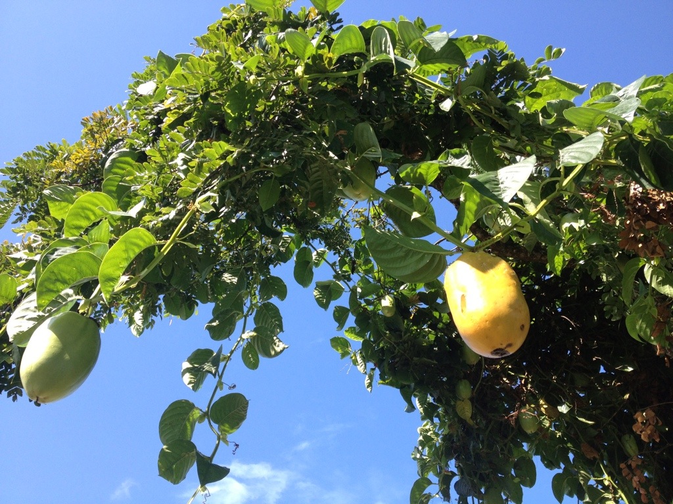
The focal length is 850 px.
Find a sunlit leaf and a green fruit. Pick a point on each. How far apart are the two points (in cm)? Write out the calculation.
Sunlit leaf: at (122, 257), depth ≈ 146.1 cm
Green fruit: at (59, 357), depth ≈ 154.4 cm
Offset across the image ≈ 22.6 cm
Depth offset = 154.4 - 146.1 = 8.3 cm
Total distance = √(offset across the image² + depth offset²) = √(22.6² + 8.3²) = 24.1 cm
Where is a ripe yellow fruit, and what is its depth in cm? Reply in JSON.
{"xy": [487, 304], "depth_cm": 145.7}
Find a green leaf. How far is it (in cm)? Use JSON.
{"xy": [405, 256], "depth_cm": 150.3}
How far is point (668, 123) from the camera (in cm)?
155.1
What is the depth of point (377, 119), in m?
1.754
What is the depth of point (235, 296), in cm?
195.0
